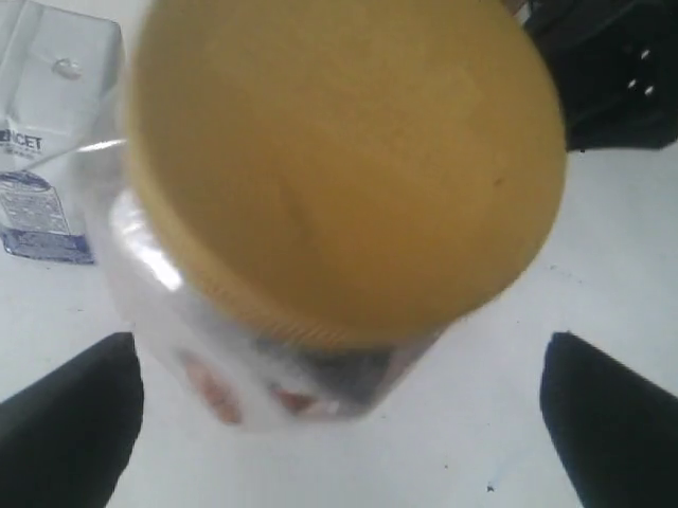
For this image, is the camera closer to the spot at pixel (218, 461) or not, when compared with the small white-blue carton at (43, 179)? No
Is the spot at pixel (534, 326) nearer to the camera than the spot at pixel (607, 158), or the other way round? It's the spot at pixel (534, 326).
Please report the distance between the lens and the spot at pixel (674, 387). Close to 11.6 inches.
between the spot at pixel (635, 306) and the spot at pixel (606, 475) which is further from camera The spot at pixel (635, 306) is farther.
How far from the camera would you say the spot at pixel (592, 361) is? It's 3.9 inches away.
how far apart the small white-blue carton at (43, 179) and the spot at pixel (592, 361) Just about 6.1 inches.
